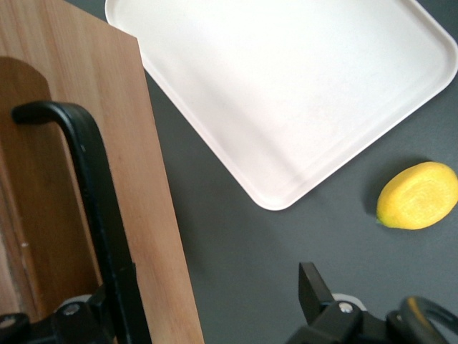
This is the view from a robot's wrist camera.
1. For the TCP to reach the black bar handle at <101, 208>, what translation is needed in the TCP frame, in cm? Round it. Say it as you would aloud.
Four centimetres to the left, then four centimetres up, then four centimetres back.
